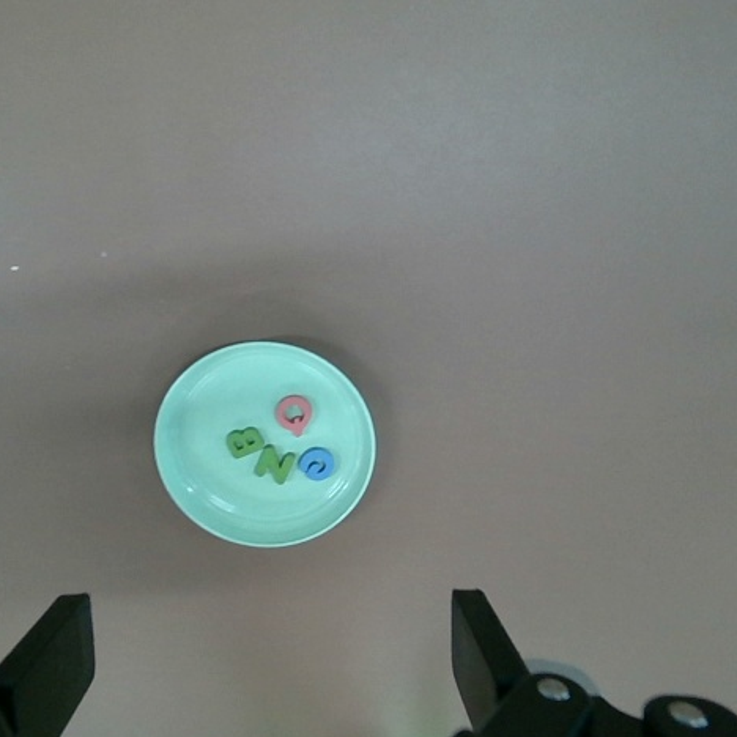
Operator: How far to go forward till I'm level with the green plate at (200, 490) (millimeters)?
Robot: 408
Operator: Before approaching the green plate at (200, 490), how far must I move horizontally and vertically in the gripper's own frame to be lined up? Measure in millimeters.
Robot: 91 left / 92 down
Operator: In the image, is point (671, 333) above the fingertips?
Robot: yes
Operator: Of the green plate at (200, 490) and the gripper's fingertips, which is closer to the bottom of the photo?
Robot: the gripper's fingertips
